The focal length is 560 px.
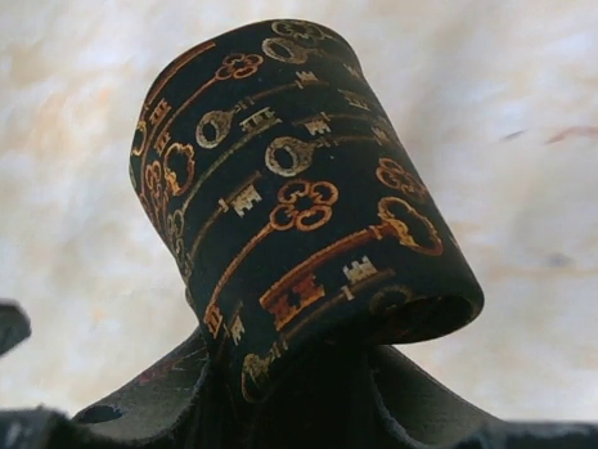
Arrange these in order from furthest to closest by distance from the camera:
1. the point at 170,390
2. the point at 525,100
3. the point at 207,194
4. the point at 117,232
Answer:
the point at 117,232 > the point at 525,100 > the point at 207,194 > the point at 170,390

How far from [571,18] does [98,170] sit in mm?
258

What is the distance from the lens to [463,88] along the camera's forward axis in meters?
0.252

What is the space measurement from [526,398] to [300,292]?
0.189 meters

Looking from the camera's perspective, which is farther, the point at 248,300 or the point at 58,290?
the point at 58,290

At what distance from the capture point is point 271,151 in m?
0.106

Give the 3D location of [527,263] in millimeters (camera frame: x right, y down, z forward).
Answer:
(100, 17, 242)

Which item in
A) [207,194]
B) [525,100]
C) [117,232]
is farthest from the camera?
[117,232]

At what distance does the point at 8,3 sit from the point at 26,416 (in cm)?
39.2

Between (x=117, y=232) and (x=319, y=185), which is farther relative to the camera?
(x=117, y=232)

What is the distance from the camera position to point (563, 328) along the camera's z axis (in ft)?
0.774

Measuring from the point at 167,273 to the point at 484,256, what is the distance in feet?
0.549

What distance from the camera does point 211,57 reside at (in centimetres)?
11.9

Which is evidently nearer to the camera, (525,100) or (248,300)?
(248,300)

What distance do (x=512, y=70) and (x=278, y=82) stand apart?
0.168 meters

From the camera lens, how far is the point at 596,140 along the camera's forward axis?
232 mm

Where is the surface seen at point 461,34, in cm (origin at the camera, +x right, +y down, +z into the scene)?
(7.4, -8.7, 25.3)

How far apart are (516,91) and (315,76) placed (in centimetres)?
15.8

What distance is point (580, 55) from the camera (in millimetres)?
235

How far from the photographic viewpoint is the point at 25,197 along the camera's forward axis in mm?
347

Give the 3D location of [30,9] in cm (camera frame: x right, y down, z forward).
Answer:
(-16.7, -13.4, 34.7)

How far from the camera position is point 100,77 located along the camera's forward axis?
32.7 centimetres

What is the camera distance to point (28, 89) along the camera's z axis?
0.347 metres
